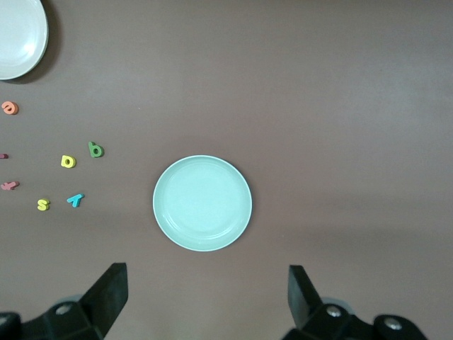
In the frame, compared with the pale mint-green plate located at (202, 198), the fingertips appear lower.
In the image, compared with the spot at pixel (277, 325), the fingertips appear higher.
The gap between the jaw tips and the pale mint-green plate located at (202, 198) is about 41 centimetres.
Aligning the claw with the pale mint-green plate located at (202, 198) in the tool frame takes 4 centimetres to the left and 4 centimetres down.
